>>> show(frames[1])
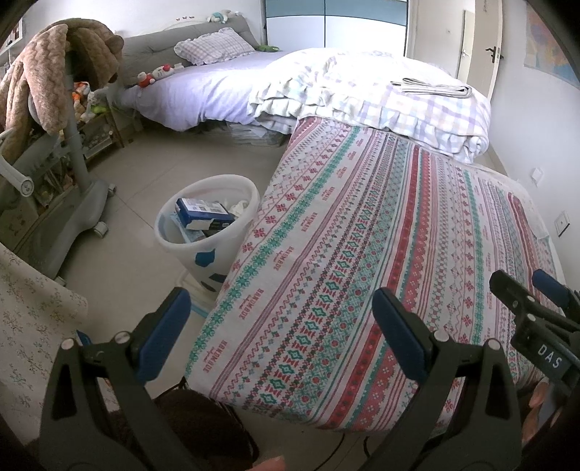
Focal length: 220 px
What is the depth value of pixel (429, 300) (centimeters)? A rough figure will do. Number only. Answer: 22
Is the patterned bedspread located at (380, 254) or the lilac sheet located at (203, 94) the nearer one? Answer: patterned bedspread
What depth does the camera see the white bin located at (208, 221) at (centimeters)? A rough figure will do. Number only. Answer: 34
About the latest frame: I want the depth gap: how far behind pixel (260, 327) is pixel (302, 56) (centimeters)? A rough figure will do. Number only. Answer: 31
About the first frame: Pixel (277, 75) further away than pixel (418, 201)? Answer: yes
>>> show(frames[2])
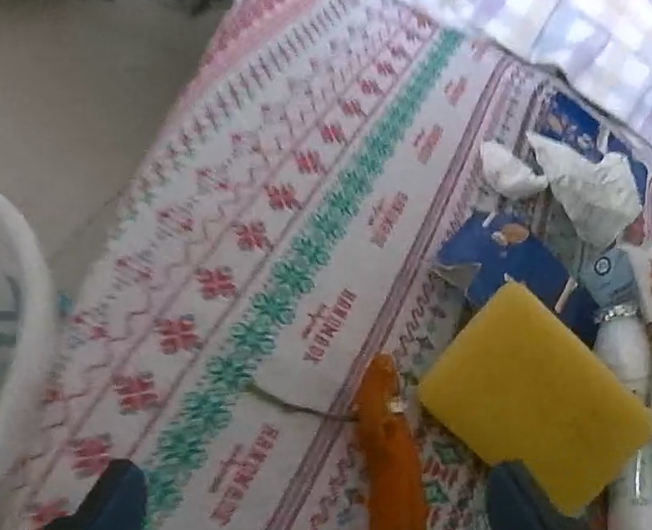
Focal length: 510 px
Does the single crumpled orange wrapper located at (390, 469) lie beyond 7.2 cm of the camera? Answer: yes
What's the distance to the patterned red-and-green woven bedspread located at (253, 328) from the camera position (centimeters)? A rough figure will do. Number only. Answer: 20
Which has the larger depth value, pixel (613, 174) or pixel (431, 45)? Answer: pixel (431, 45)
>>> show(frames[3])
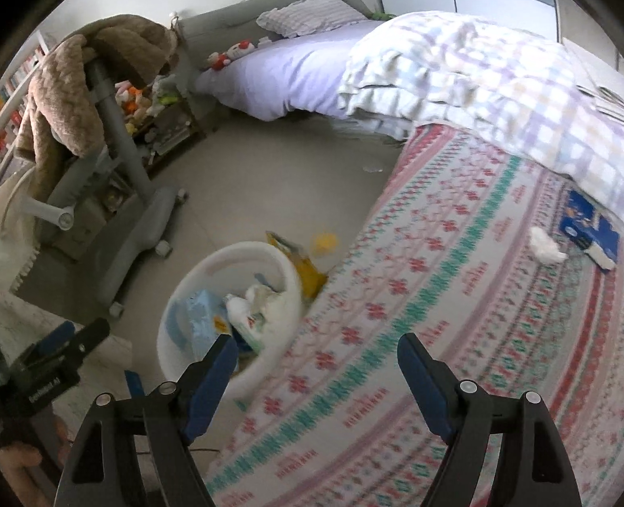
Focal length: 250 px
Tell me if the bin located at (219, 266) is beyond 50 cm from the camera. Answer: no
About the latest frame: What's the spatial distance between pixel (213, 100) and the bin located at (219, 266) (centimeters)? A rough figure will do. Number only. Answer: 153
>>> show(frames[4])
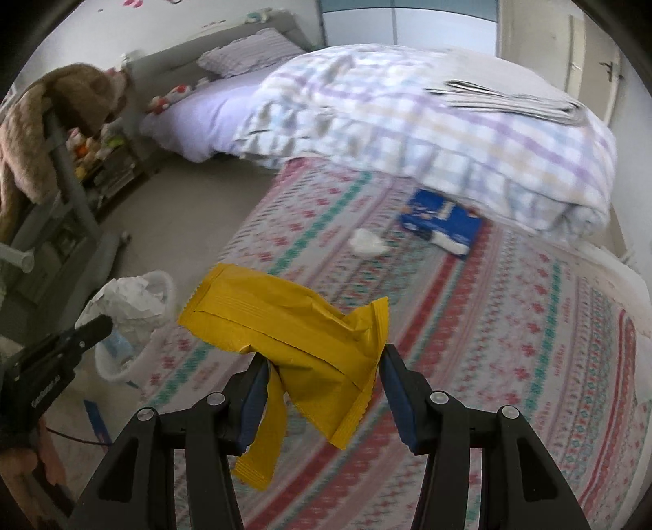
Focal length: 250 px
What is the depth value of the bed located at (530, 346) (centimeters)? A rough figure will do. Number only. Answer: 19
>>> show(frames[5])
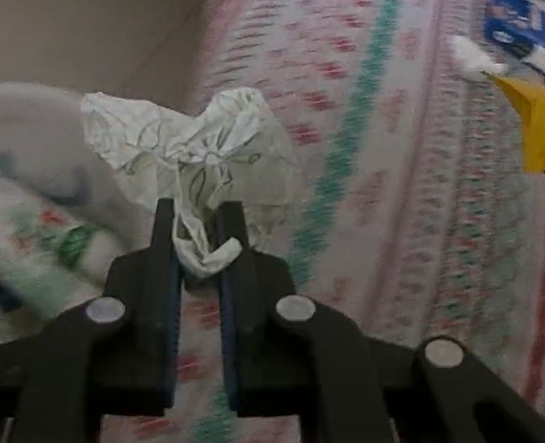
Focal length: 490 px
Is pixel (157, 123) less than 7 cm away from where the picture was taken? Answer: no
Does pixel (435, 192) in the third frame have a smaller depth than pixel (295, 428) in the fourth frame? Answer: no
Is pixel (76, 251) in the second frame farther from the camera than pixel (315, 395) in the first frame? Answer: yes
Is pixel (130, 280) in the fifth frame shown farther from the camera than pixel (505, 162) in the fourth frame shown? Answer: no
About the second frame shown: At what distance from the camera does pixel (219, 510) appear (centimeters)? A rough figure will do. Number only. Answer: 16
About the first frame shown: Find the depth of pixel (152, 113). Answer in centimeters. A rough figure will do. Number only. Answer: 101
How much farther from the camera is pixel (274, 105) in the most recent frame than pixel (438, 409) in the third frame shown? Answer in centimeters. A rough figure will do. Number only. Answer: 20
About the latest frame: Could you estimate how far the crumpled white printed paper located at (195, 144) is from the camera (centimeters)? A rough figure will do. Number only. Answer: 13
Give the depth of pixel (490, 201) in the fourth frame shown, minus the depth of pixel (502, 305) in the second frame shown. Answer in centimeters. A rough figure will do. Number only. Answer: 7
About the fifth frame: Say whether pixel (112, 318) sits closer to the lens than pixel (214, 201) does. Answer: yes
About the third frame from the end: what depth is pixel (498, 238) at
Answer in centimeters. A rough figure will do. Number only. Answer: 19
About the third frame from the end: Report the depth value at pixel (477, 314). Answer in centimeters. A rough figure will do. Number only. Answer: 16
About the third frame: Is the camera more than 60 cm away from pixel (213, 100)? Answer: yes
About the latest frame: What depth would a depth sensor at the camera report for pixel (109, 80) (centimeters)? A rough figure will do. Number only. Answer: 61
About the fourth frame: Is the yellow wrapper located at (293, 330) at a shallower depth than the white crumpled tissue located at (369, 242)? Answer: yes
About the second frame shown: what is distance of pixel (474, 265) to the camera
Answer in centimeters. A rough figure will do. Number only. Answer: 22
